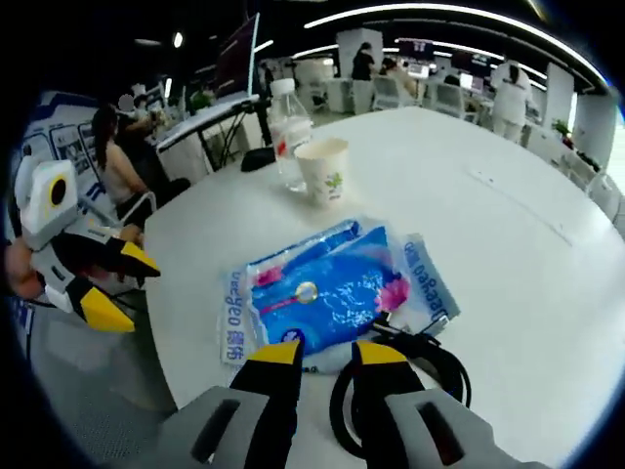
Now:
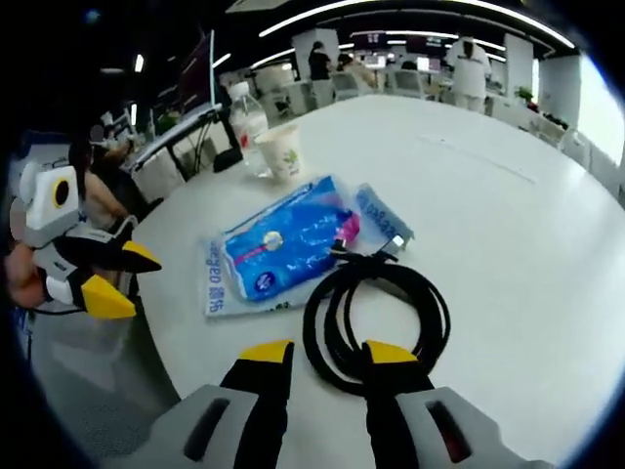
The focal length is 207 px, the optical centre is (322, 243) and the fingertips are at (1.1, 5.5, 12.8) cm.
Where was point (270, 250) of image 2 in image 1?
[302, 303]
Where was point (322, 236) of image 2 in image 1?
[364, 298]
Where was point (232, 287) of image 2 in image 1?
[255, 338]
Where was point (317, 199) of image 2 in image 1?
[364, 251]
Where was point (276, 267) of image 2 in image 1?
[307, 326]
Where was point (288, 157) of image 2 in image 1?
[331, 181]
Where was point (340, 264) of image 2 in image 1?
[378, 332]
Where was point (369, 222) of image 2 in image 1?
[415, 285]
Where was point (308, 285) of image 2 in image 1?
[341, 351]
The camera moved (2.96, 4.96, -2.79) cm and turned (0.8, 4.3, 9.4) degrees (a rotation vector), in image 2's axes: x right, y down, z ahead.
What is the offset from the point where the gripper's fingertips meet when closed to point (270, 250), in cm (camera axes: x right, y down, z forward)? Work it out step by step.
Match in image 1: (302, 303)
Lens distortion: small
Without the rotation = (302, 303) rotated by (-0.8, -4.3, -9.4) degrees = (297, 310)
Disparity in y = 310 − 250 = 60 px
Pixels from centre = 310 − 243 = 67 px
Depth = (focal length × move down − pixels from centre × move ahead) ÷ disparity = (207 × 4.96 − 67 × (-2.79)) ÷ 60 = (1026.72 − (-186.93)) ÷ 60 = 1213.65 ÷ 60 = 20.2 cm
Right of the camera = (x − centre x) × depth ÷ focal length = (270 − 322) × 20.2 ÷ 207 = -5.1 cm
Down from the camera = (y − centre y) × depth ÷ focal length = (250 − 243) × 20.2 ÷ 207 = 0.7 cm
From the fingertips = (right, down, depth) − fingertips = (-5.1, 0.7, 20.2) − (1.1, 5.5, 12.8) = (-6.2, -4.8, 7.4) cm
Between the fingers? no
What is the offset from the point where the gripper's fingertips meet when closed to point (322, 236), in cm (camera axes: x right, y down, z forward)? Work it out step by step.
Match in image 1: (364, 298)
Lens distortion: small
Without the rotation = (364, 298) rotated by (-0.8, -4.3, -9.4) degrees = (357, 294)
Disparity in y = 294 − 236 = 58 px
Pixels from centre = 294 − 243 = 51 px
Depth = (focal length × move down − pixels from centre × move ahead) ÷ disparity = (207 × 4.96 − 51 × (-2.79)) ÷ 58 = (1026.72 − (-142.29)) ÷ 58 = 1169.01 ÷ 58 = 20.2 cm
Right of the camera = (x − centre x) × depth ÷ focal length = (322 − 322) × 20.2 ÷ 207 = 0.0 cm
Down from the camera = (y − centre y) × depth ÷ focal length = (236 − 243) × 20.2 ÷ 207 = -0.7 cm
From the fingertips = (right, down, depth) − fingertips = (0.0, -0.7, 20.2) − (1.1, 5.5, 12.8) = (-1.1, -6.2, 7.4) cm
Between the fingers? no
